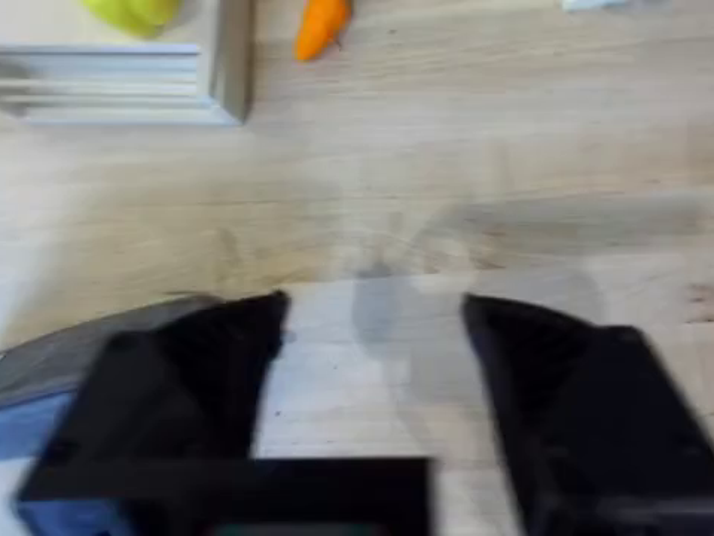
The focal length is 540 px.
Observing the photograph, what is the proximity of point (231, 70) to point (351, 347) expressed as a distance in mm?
213

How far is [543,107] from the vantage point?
377 mm

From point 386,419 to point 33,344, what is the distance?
0.263m

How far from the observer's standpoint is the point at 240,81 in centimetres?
39.8

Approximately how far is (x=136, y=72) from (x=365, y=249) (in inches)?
8.06

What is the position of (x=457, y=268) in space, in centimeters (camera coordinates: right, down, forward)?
(7.1, 0.0, 38.4)

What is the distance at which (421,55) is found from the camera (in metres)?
0.391

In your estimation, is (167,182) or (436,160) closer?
(436,160)

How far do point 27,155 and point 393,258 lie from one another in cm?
30.2

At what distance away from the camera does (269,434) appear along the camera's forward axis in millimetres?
401

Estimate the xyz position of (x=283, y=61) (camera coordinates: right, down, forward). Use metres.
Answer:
(-0.055, -0.154, 0.406)

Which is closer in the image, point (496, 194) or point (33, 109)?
point (496, 194)

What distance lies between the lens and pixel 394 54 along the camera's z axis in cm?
39.4

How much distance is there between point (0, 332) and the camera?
435mm

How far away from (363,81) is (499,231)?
0.483 ft

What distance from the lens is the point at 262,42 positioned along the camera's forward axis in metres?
0.409

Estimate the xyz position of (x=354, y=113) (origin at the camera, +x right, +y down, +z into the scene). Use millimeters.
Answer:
(-2, -113, 397)

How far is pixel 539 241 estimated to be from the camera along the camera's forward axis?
37.6 centimetres

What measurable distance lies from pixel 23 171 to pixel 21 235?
5.1cm

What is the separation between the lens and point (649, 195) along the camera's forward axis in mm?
365
